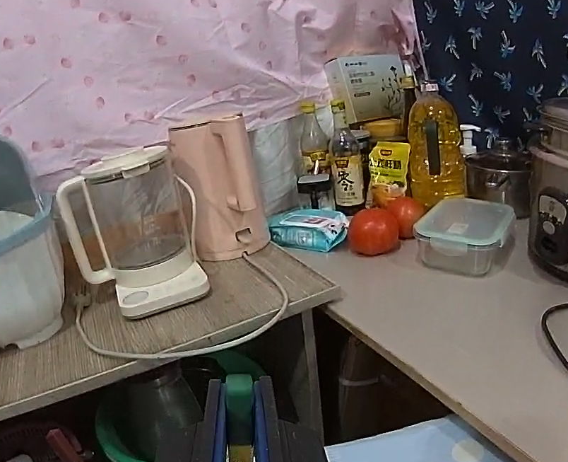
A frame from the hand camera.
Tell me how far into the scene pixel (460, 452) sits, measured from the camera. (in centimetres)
38.3 centimetres
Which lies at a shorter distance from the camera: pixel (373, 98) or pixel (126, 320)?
Pixel (126, 320)
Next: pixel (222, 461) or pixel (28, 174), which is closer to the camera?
Pixel (222, 461)
